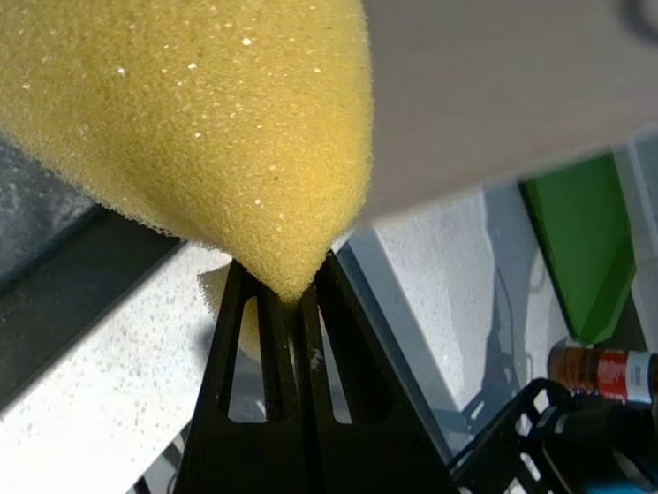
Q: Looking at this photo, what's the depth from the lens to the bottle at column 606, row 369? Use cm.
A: ~78.8 centimeters
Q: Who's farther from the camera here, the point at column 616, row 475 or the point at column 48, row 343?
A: the point at column 616, row 475
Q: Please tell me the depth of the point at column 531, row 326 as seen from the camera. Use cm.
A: ~80.8 centimeters
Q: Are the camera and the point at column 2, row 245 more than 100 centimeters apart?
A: no
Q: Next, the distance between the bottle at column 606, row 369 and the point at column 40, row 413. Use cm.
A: ~70.6 centimeters
